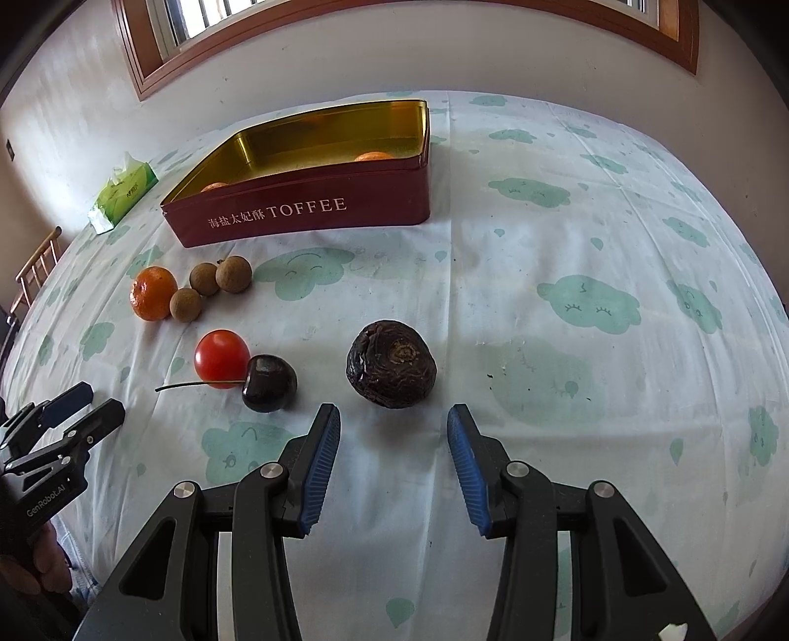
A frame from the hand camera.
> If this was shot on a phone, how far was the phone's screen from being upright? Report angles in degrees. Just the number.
54
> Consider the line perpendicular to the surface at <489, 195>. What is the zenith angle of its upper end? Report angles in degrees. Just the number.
0
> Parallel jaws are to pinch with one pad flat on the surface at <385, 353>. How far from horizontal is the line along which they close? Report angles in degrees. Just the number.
65
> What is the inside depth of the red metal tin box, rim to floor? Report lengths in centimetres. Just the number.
4.8
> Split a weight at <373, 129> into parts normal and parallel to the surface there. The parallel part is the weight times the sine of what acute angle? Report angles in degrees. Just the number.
85
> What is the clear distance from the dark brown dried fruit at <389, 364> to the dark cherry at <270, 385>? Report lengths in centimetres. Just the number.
2.6
